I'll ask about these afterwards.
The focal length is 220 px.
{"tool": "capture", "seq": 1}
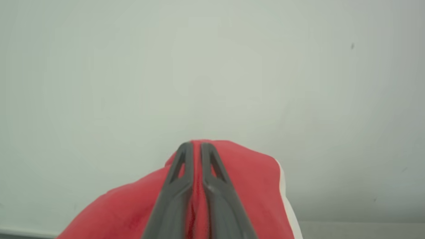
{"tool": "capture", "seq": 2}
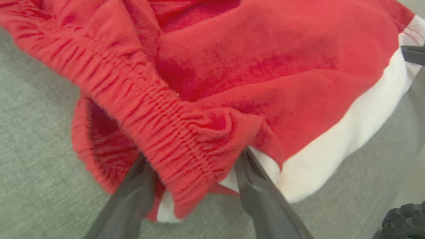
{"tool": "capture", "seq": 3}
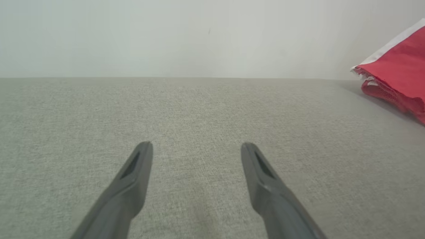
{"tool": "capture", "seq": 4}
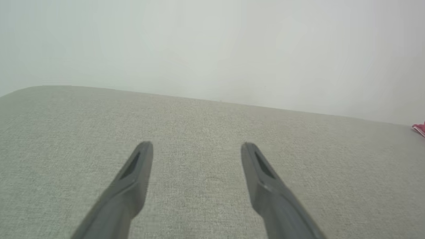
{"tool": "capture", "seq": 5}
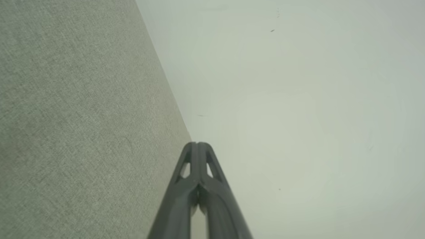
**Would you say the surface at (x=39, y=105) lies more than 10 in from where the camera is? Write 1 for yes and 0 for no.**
0

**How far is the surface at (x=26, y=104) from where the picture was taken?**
approximately 5.2 in

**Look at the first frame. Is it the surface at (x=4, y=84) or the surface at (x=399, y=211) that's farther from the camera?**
the surface at (x=399, y=211)

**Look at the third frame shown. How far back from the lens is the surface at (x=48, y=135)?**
approximately 6.5 in

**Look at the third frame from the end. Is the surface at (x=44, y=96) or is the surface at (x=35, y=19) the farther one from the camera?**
the surface at (x=35, y=19)

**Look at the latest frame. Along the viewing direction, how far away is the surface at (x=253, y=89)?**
approximately 24.9 in

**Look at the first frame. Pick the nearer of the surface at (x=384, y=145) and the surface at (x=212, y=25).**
the surface at (x=212, y=25)

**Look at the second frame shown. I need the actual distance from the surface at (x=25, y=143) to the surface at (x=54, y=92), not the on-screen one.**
approximately 1.2 in

